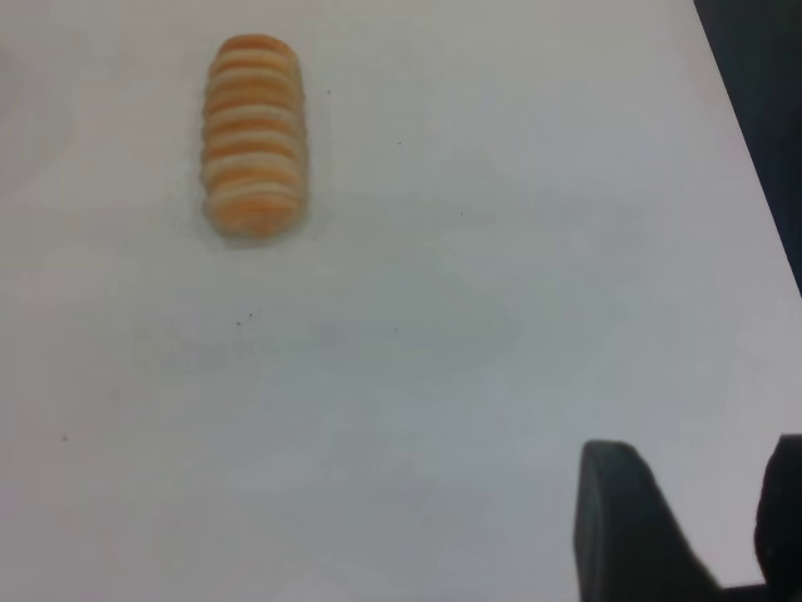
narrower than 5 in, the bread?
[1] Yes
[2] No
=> 1
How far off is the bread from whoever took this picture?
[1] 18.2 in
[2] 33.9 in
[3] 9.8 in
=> 1
